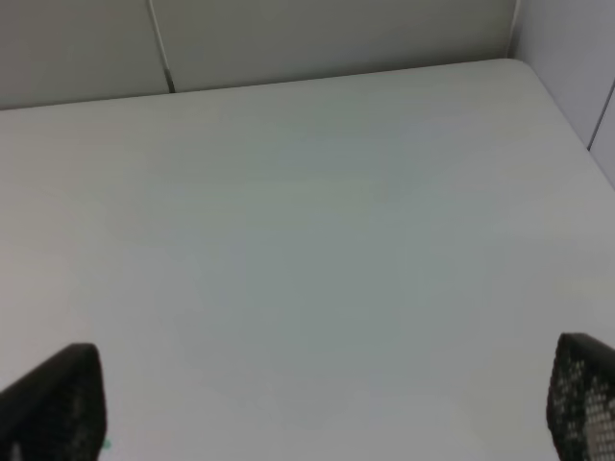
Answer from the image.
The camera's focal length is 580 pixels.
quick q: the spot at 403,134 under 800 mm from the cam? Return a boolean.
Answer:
True
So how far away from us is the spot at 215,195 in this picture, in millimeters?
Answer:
548 mm.
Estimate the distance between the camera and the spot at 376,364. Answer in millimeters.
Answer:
418 mm.
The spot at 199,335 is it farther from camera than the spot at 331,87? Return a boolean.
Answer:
False
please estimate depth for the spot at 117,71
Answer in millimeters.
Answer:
668 mm.
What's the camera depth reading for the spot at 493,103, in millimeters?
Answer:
629 mm.
